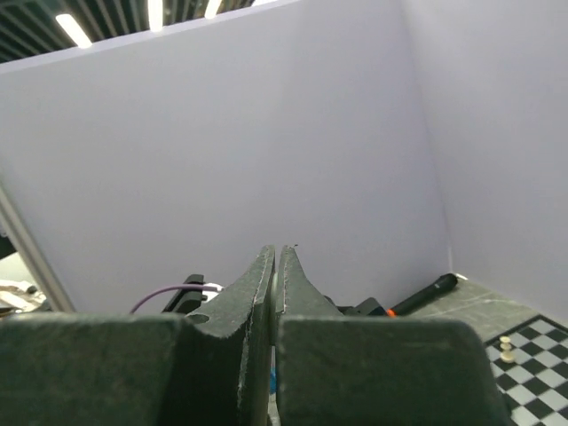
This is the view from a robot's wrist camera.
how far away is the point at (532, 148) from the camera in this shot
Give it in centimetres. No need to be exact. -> 74 cm
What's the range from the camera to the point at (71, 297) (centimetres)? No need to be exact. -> 75 cm
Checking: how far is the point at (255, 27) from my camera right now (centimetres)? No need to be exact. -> 80 cm
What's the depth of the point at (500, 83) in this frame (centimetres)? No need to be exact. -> 75 cm
